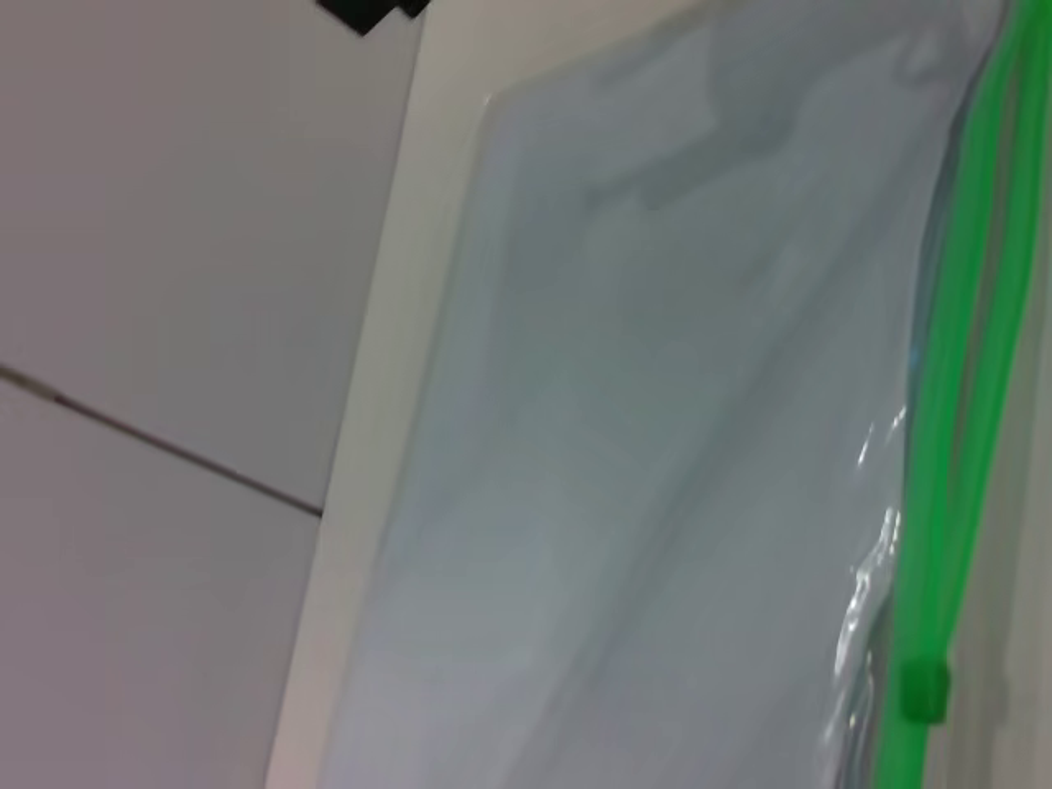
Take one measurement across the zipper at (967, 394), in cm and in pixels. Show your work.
True size ~ 2.2 cm
Edges: (914, 386), (1005, 401)
Size in pixels = sqrt((1005 - 914)**2 + (401 - 386)**2) = 92 px
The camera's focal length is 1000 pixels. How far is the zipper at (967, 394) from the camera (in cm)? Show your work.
Distance from the camera = focal length * true size / size in pixels = 1000 * 2.2 / 92 = 23.9 cm
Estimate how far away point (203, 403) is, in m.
0.389
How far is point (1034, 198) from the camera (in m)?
0.256
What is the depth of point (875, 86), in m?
0.310
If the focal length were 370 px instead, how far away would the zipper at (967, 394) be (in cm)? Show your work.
Distance from the camera = focal length * true size / size in pixels = 370 * 2.2 / 92 = 8.8 cm
